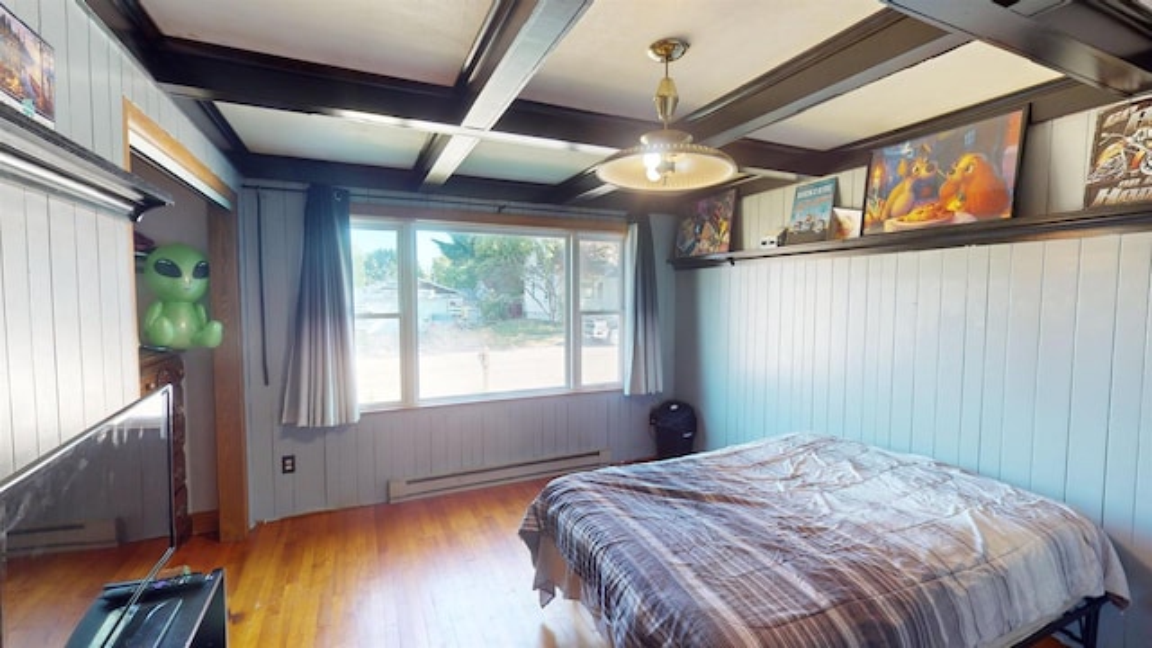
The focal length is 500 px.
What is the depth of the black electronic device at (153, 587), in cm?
146.3
